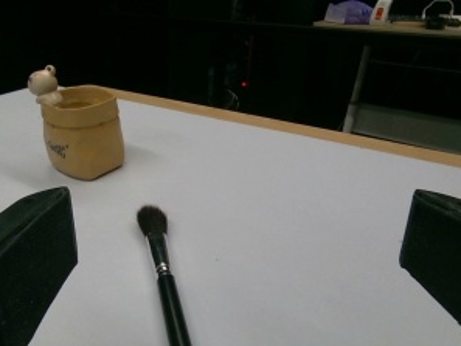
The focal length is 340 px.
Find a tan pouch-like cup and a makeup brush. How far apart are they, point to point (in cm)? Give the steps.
Tan pouch-like cup: at (83, 137), depth ≈ 32.0 cm
Makeup brush: at (151, 219), depth ≈ 26.1 cm
Gap across the image ≈ 10.4 cm
Depth gap = 32.0 - 26.1 = 5.9 cm
Distance = sqrt(gap across the image^2 + depth gap^2) = sqrt(10.4^2 + 5.9^2) = 12.0 cm
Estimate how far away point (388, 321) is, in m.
0.198
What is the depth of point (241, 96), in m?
2.038
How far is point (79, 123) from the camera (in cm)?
31.2
